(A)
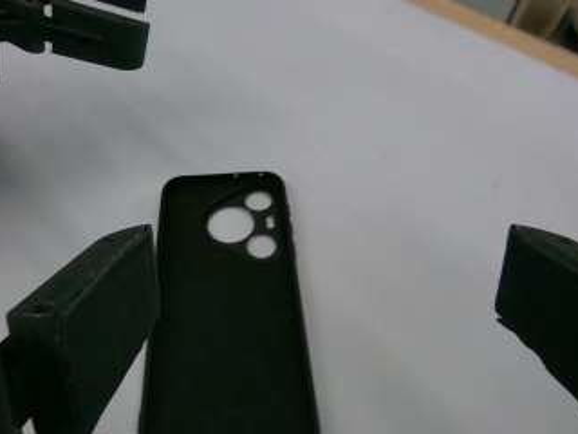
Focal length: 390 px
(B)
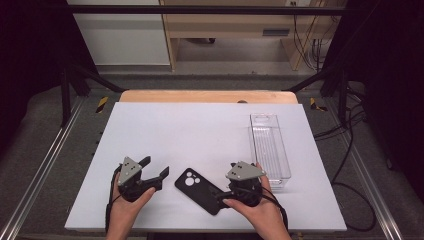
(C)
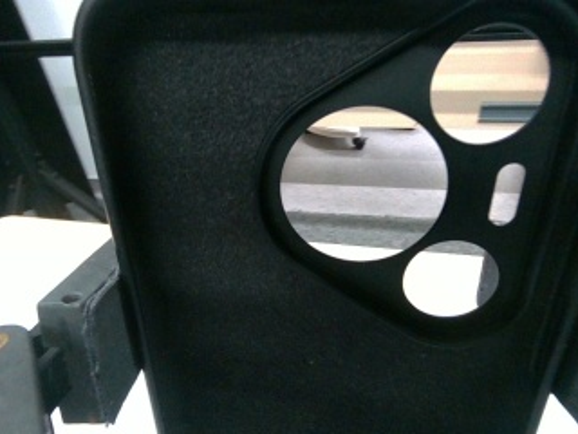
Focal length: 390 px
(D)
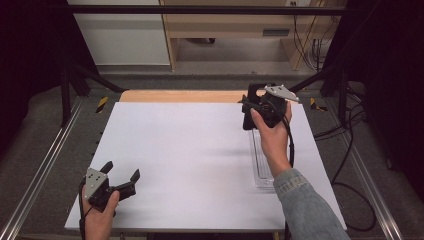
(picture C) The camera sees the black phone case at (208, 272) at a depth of 7.2 centimetres.
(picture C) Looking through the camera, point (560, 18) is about 5.3 centimetres away.
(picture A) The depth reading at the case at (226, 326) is 20.5 centimetres.
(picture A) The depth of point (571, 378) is 7.4 centimetres.
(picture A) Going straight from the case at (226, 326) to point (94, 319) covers 14.3 centimetres.
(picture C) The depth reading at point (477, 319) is 7.5 centimetres.
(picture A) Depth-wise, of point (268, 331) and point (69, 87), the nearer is point (268, 331).
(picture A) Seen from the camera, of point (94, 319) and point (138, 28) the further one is point (138, 28).
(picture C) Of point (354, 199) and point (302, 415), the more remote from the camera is point (354, 199).
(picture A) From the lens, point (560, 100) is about 35.4 centimetres away.
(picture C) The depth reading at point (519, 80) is 116.8 centimetres.
